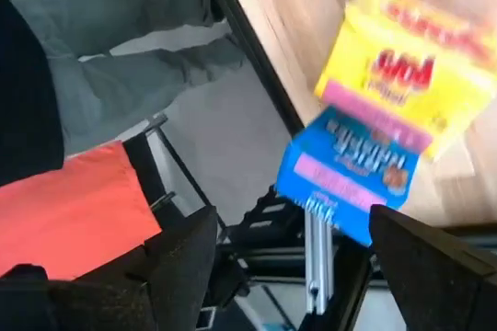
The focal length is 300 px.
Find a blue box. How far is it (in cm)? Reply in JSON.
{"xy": [347, 170], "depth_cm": 17.5}
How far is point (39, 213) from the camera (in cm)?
137.8
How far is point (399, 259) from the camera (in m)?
0.09
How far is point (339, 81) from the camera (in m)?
0.14
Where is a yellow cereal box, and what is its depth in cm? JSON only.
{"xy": [412, 77], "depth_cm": 12.2}
